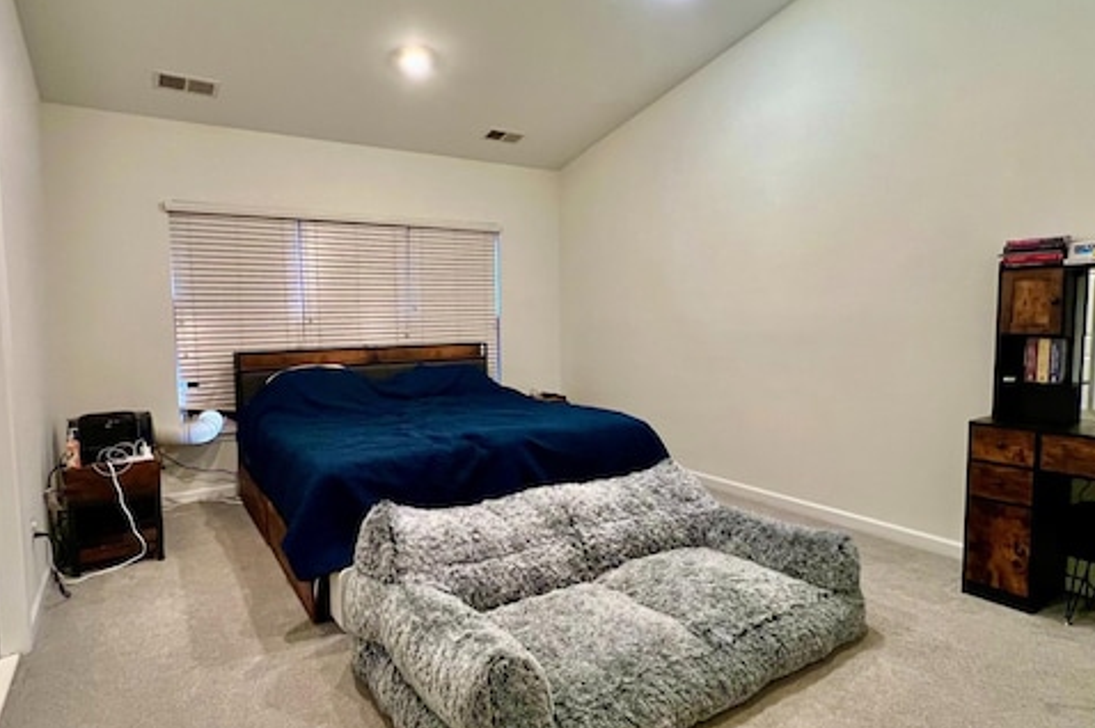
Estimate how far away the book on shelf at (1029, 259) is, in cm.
256.2
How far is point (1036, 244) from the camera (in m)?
2.55
